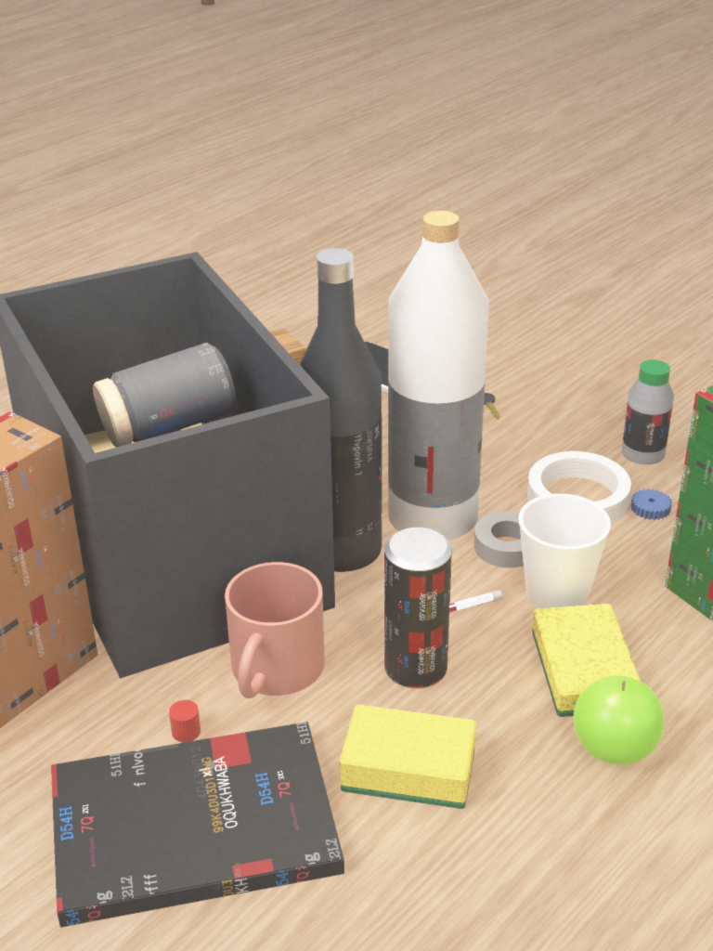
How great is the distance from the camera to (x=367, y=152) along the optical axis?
6.747ft

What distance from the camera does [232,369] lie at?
123.3 cm

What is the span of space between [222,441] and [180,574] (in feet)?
0.410

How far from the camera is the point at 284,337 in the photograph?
57.87 inches

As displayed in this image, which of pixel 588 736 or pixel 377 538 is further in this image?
pixel 377 538

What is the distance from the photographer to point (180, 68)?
240.1 centimetres

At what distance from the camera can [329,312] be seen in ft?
3.571

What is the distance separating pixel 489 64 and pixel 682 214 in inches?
27.53

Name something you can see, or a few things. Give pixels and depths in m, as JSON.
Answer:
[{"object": "cup", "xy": [562, 565], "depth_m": 1.122}, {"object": "gear", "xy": [651, 504], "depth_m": 1.280}]

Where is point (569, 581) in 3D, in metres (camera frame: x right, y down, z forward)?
(0.184, 0.092, 1.136)

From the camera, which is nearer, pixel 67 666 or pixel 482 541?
pixel 67 666

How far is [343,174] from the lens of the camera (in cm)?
198.8

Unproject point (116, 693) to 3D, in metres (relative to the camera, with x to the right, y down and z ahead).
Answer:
(-0.199, 0.180, 1.092)

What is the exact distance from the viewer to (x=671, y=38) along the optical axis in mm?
2510

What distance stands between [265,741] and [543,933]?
0.258m

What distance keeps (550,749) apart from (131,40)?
1928mm

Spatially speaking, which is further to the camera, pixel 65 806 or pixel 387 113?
pixel 387 113

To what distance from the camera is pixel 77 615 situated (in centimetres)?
108.8
